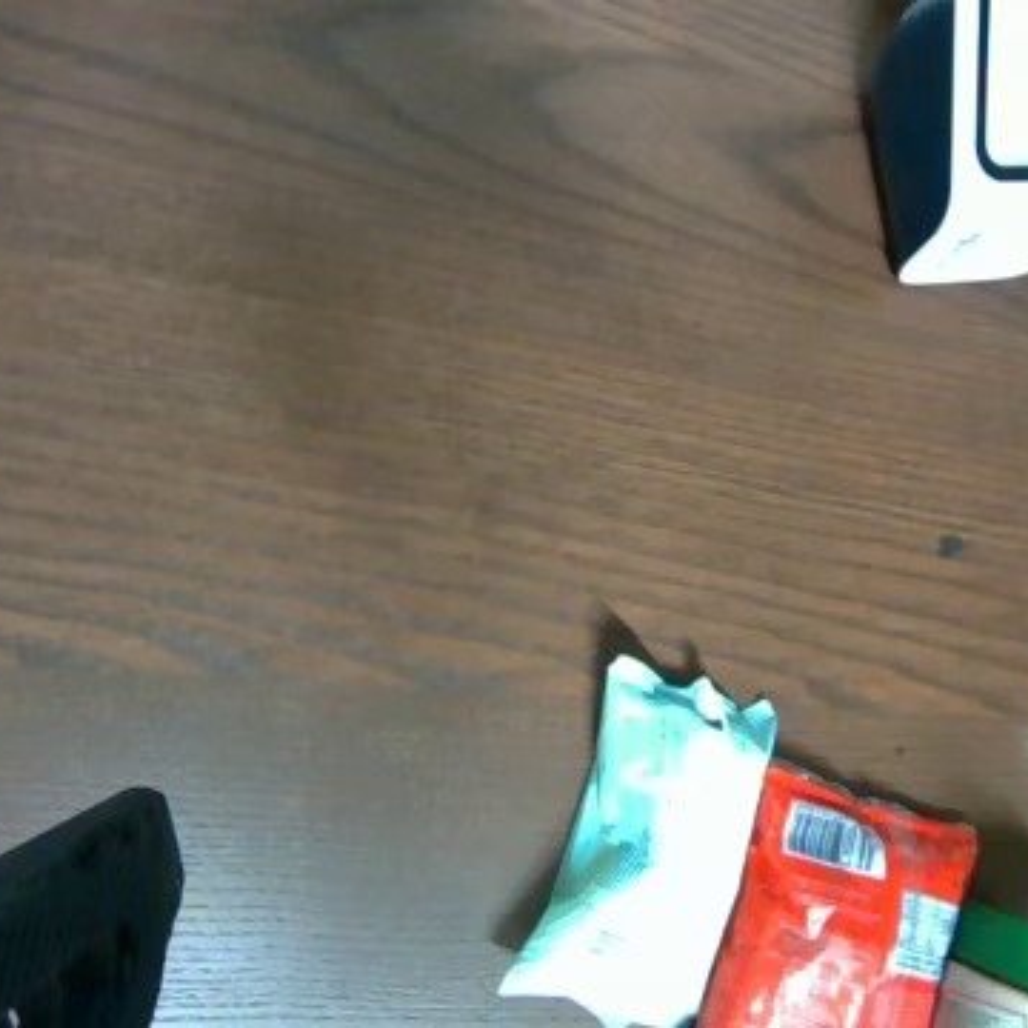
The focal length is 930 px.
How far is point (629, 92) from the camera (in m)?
0.412
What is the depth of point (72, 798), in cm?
31.0
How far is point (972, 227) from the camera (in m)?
0.393
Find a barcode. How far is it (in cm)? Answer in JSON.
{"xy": [835, 840], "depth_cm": 36.6}
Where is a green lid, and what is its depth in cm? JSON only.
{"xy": [1006, 946], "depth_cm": 38.0}
